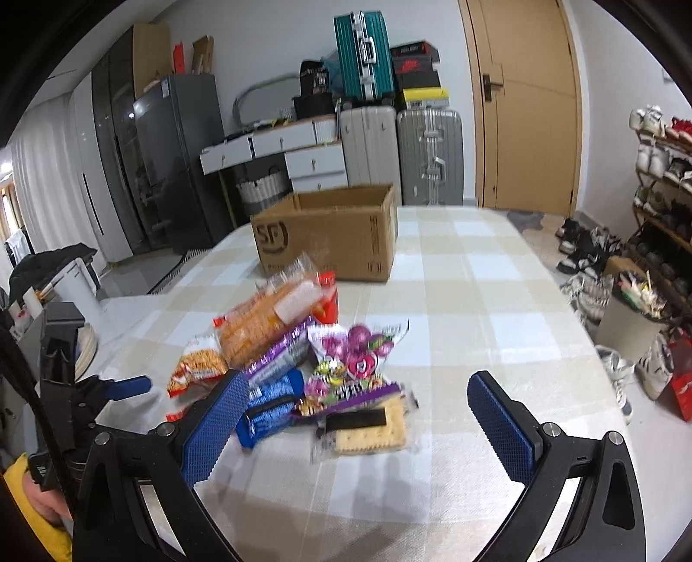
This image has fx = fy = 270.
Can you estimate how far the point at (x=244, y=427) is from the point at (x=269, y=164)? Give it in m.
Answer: 1.952
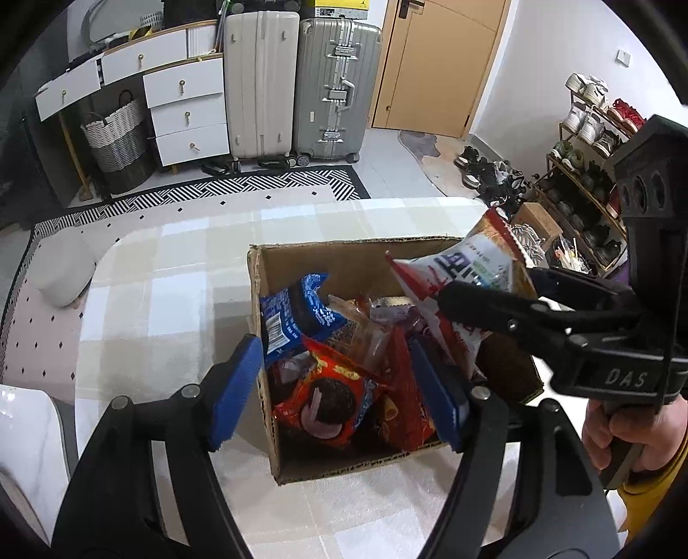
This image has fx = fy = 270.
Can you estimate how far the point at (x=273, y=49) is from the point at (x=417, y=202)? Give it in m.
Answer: 1.166
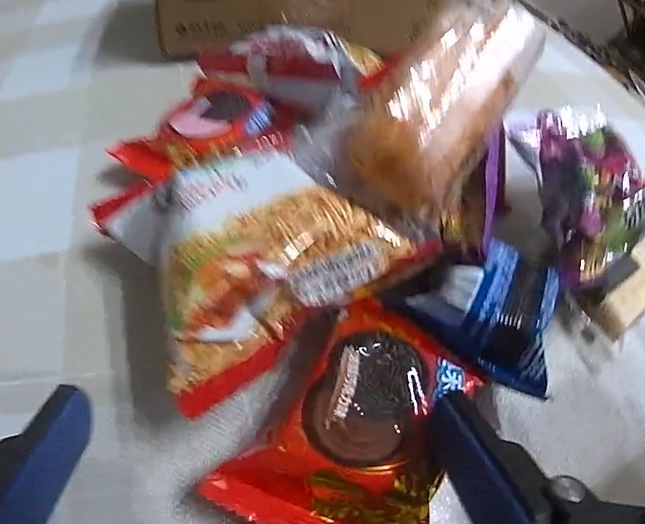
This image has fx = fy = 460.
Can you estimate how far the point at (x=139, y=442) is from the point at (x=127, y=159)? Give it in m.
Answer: 0.123
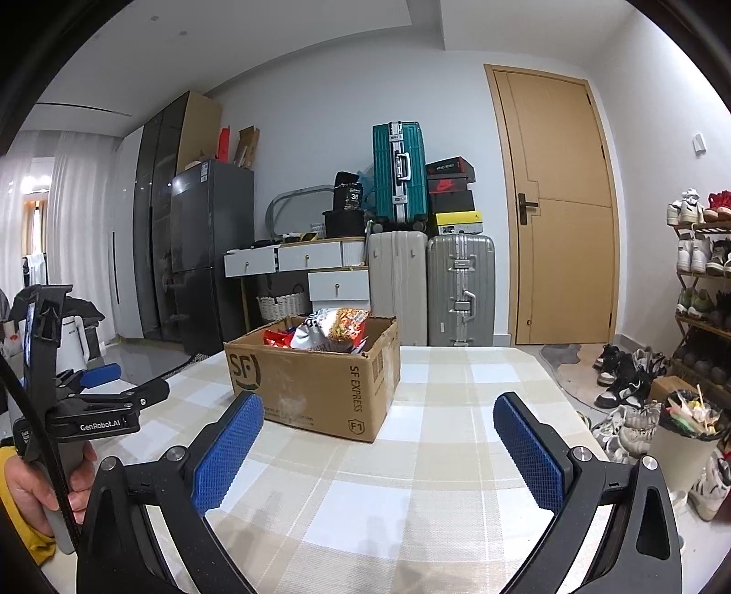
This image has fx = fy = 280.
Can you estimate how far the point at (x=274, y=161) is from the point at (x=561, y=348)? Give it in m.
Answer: 2.906
